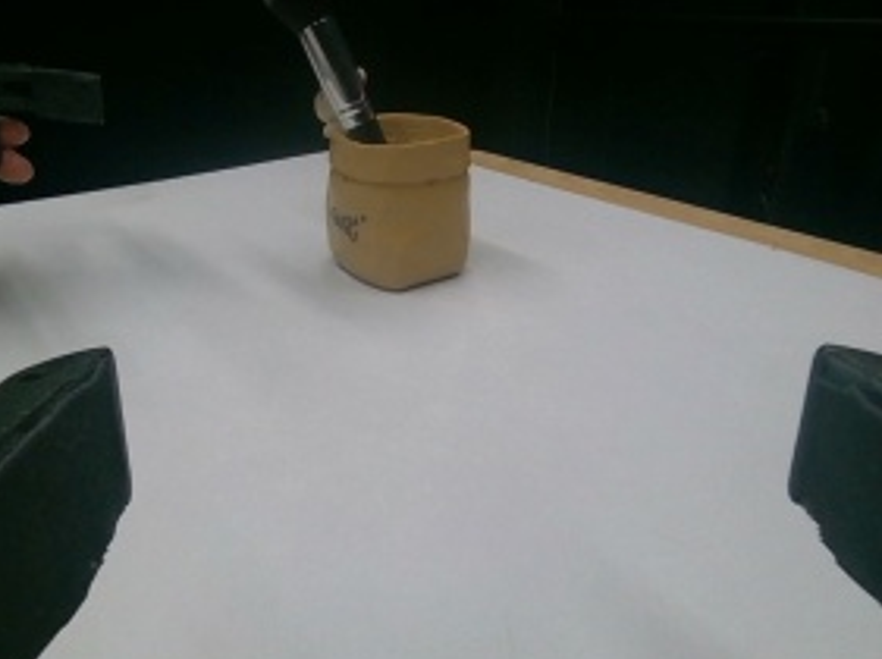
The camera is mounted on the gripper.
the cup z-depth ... 33.6 cm
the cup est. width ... 7.5 cm
